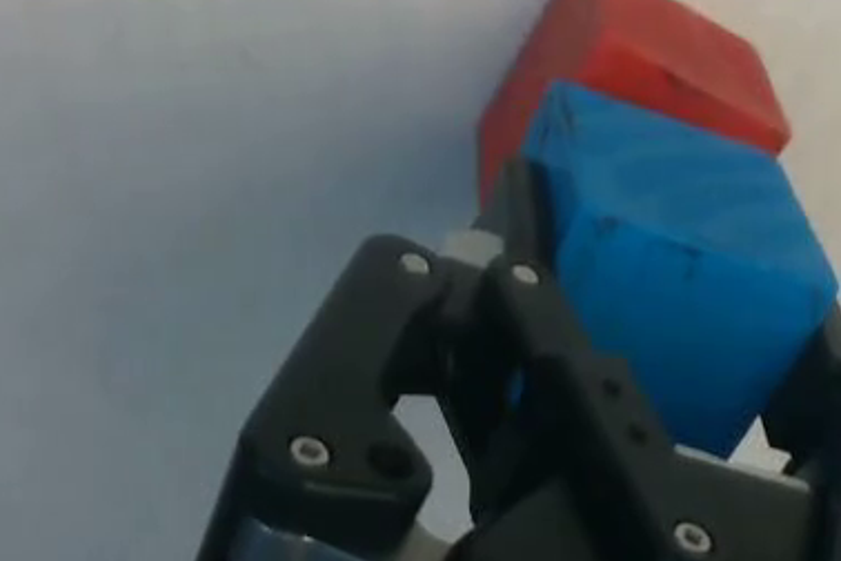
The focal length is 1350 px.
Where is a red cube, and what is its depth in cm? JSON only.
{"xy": [639, 79], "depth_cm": 27.7}
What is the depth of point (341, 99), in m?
0.331
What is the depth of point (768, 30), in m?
0.325
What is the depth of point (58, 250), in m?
0.354
